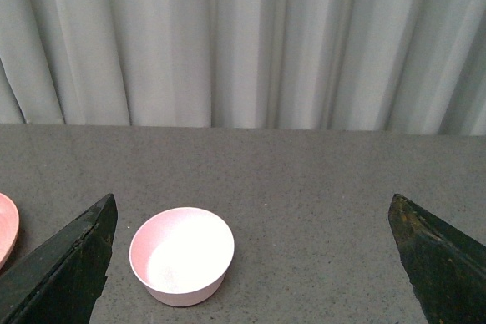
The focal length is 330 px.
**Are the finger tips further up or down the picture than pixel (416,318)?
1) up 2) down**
1) up

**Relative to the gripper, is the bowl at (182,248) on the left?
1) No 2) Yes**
2) Yes

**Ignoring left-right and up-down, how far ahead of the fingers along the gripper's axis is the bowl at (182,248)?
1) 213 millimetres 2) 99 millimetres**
1) 213 millimetres

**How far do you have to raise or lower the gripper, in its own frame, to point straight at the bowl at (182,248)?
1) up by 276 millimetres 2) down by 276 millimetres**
2) down by 276 millimetres

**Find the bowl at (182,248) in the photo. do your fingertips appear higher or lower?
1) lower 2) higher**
2) higher

